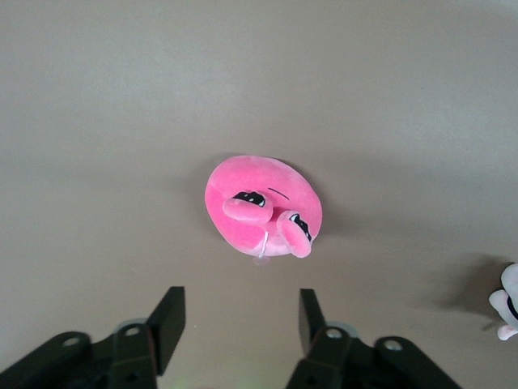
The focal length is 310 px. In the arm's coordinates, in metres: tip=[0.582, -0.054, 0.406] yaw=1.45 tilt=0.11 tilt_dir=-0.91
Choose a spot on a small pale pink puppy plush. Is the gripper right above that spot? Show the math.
Small pale pink puppy plush: pixel (263, 207)
Where the gripper would land: (267, 219)
Offset right in the picture ≈ -0.005 m
Offset up in the picture ≈ 0.015 m
Picture right, in the arm's axes = (cos(yaw), sin(yaw)) = (cos(1.45), sin(1.45)) = (0.121, 0.993)
Picture up, in the arm's axes = (-sin(yaw), cos(yaw)) = (-0.993, 0.121)
Move = offset right × picture right + offset up × picture up = -0.005 × (0.121, 0.993) + 0.015 × (-0.993, 0.121) = (-0.015, -0.003) m
New position = tip + move = (0.582, -0.054) + (-0.015, -0.003) = (0.567, -0.057) m
Length of the move = √((-0.015)² + (-0.003)²) = 0.015 m
Lined up (within 0.02 m)? 0.015 < 0.02, so yes
